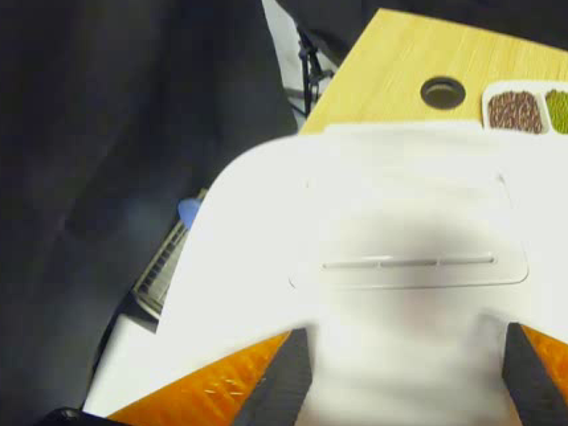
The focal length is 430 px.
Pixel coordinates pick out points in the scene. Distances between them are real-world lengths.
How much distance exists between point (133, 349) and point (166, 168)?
462 mm

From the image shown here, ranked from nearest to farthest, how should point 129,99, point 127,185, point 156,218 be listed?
point 129,99 → point 127,185 → point 156,218

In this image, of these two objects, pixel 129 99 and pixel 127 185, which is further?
pixel 127 185

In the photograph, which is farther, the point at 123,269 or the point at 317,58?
the point at 317,58

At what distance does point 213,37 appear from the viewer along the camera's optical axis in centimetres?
80.9

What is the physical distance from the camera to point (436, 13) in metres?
0.571

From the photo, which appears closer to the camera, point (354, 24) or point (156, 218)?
point (354, 24)

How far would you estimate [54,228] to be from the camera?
65.0 cm

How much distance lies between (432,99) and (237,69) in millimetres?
621

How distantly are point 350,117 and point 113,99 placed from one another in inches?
17.20

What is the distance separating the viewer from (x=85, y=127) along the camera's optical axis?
2.065ft

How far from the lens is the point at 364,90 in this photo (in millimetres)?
457

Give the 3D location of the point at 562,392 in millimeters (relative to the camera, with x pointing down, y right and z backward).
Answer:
(64, 75, -94)

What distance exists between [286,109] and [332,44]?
46.6 cm

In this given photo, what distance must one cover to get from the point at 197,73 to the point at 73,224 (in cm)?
42.1

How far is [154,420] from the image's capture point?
3.99 inches

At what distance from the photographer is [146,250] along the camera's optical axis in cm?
92.6

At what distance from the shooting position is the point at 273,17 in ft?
3.152

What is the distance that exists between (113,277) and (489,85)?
2.645ft

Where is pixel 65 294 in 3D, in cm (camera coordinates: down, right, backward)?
(18.0, -42.6, -72.1)

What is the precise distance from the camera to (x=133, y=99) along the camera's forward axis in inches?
27.52

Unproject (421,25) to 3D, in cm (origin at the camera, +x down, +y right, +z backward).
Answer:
(-29.7, 18.0, -51.2)

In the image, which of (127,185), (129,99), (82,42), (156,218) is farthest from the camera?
(156,218)
